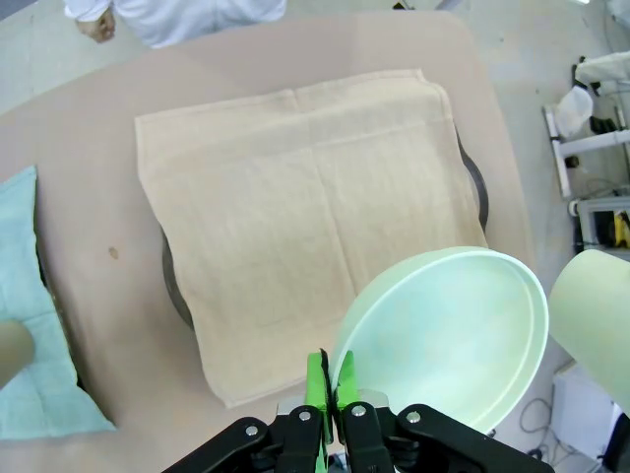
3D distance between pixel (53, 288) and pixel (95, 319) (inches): 2.6
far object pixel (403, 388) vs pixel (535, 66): pixel (535, 66)
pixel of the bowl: (448, 336)
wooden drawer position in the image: Wooden drawer not visible.
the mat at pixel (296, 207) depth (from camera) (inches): 16.5
